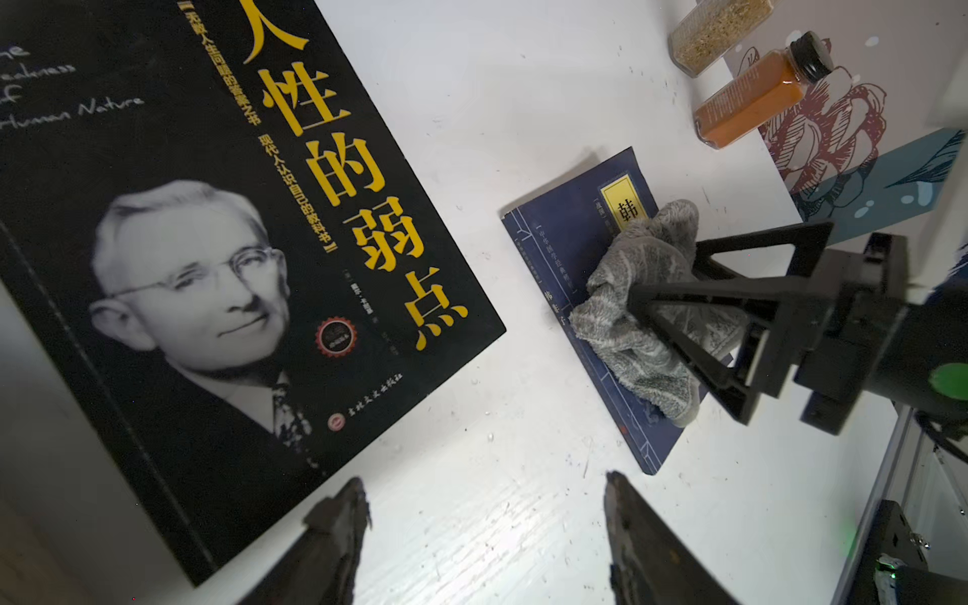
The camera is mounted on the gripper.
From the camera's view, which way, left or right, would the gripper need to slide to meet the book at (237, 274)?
left
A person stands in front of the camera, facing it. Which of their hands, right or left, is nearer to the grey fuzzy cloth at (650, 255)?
left
